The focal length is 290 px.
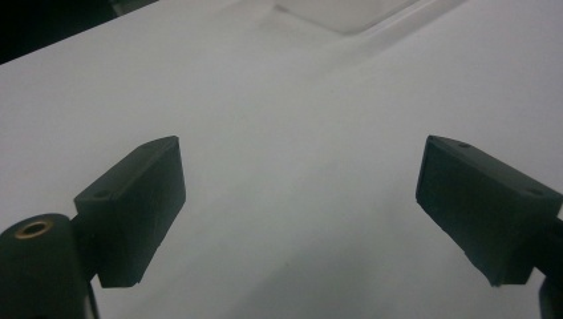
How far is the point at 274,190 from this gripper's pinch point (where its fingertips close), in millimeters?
47

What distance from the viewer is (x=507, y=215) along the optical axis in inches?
2.60

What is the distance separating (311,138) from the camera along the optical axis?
175 mm

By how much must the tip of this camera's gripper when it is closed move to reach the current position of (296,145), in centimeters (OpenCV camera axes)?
(-0.1, -1.0, 6.2)

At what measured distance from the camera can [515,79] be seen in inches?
7.09

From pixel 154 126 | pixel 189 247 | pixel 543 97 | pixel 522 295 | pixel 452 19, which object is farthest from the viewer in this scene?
pixel 452 19

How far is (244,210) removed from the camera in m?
0.148

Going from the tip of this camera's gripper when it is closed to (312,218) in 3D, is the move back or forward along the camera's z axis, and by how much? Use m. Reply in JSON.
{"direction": "forward", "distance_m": 0.027}

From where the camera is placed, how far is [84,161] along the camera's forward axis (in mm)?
196

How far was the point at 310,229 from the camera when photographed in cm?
13.6

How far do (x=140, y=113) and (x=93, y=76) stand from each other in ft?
0.348

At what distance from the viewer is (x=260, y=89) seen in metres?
0.218

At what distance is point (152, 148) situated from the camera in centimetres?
9.3

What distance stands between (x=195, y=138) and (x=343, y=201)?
0.349 feet

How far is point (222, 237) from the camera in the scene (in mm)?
140

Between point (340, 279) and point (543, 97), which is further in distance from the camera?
point (543, 97)

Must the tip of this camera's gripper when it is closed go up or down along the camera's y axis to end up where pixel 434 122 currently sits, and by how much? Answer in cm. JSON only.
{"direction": "up", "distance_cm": 2.3}

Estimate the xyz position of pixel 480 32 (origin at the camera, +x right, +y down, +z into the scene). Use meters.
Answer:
(0.154, -0.099, 0.221)

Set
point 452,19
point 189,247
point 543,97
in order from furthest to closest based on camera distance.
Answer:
point 452,19, point 543,97, point 189,247

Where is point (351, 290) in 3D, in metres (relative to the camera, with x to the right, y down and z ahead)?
(0.028, 0.052, 0.115)

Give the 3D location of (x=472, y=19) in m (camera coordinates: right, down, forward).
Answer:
(0.157, -0.116, 0.236)

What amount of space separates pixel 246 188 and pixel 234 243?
0.033 meters

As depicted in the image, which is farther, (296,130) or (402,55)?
(402,55)

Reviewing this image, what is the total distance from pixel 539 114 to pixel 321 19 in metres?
0.193

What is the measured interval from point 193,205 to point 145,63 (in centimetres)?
19.5

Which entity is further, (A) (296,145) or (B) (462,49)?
(B) (462,49)

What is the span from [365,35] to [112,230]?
0.800 ft
